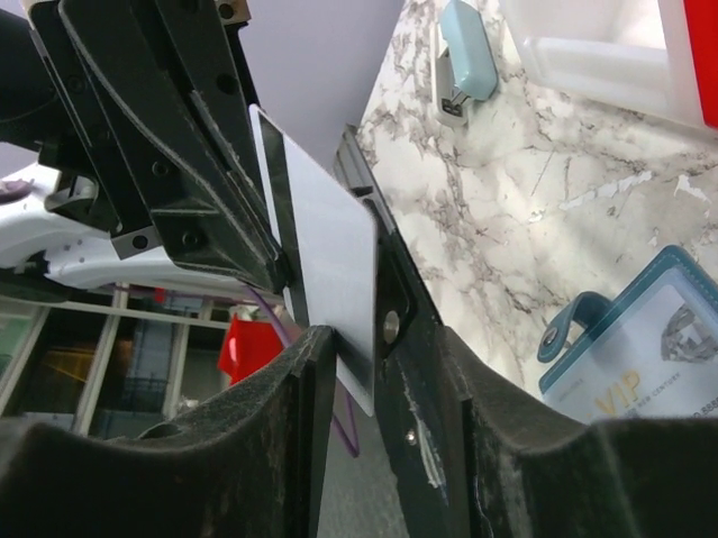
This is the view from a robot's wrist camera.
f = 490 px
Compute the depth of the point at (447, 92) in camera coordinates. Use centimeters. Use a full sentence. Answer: The depth of the point at (447, 92) is 38.5 centimeters.
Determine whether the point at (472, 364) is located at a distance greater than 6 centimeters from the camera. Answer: yes
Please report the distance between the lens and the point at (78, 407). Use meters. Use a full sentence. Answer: The point at (78, 407) appears at a camera distance of 2.649 meters.
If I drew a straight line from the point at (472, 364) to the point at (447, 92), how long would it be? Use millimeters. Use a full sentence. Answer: Measured point to point, the point at (472, 364) and the point at (447, 92) are 328 millimeters apart.
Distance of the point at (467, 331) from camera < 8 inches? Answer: no
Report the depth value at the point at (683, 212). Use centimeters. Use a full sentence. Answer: The distance between the lens and the point at (683, 212) is 19.8 centimeters.
